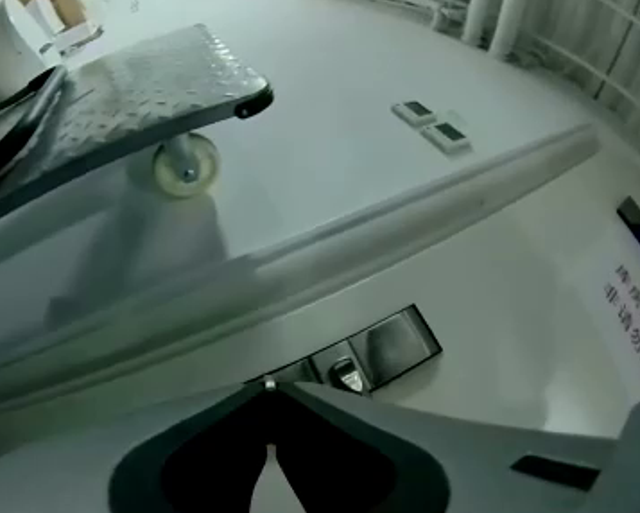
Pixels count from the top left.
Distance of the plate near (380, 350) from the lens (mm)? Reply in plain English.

From the viewpoint of this photo, the plate near (380, 350) is 316 mm away.

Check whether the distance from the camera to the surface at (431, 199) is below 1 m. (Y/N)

Y

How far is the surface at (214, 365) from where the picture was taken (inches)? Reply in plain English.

From the viewpoint of this photo, the surface at (214, 365) is 11.9 in away.

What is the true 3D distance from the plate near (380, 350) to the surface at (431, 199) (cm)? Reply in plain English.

The straight-line distance between the plate near (380, 350) and the surface at (431, 199) is 26.9 cm.

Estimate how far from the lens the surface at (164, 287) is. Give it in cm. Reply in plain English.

From the lens, the surface at (164, 287) is about 36.0 cm away.

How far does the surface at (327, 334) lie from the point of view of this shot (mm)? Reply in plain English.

The z-distance from the camera to the surface at (327, 334) is 330 mm.

